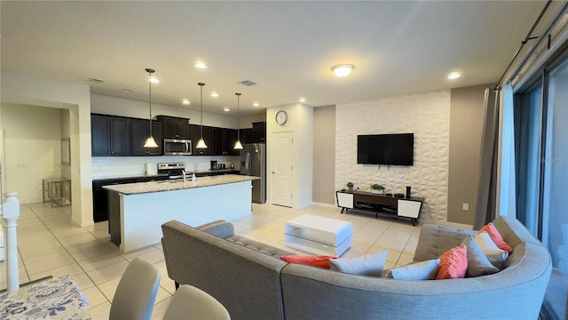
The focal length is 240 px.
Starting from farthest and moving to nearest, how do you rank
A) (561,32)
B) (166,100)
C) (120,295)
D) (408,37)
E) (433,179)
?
1. (166,100)
2. (433,179)
3. (408,37)
4. (561,32)
5. (120,295)

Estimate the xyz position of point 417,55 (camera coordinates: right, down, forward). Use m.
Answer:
(1.65, -1.29, 2.95)

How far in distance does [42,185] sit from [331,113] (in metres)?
7.95

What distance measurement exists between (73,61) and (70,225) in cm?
314

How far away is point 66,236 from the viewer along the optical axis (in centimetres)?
397

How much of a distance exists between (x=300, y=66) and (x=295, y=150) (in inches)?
116

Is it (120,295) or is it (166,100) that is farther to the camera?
(166,100)

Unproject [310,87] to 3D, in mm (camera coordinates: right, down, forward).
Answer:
(485, -1340, 4430)

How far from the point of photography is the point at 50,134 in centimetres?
646

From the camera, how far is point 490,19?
2164mm

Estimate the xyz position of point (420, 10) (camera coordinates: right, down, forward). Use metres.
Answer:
(1.16, -1.27, 2.03)

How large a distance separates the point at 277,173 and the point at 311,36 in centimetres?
437

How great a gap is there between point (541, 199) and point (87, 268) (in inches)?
204

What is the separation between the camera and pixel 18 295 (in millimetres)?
1082

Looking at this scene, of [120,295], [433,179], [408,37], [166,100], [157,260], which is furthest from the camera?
[166,100]

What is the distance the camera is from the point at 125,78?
3.92 m

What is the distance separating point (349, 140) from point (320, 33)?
12.2 feet

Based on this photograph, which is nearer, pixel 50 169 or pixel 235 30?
pixel 235 30

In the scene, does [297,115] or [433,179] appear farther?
[297,115]

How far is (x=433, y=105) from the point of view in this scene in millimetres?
4754

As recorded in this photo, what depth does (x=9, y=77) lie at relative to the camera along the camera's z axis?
11.8 feet

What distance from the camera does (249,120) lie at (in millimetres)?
8156

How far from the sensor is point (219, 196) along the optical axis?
15.7 ft
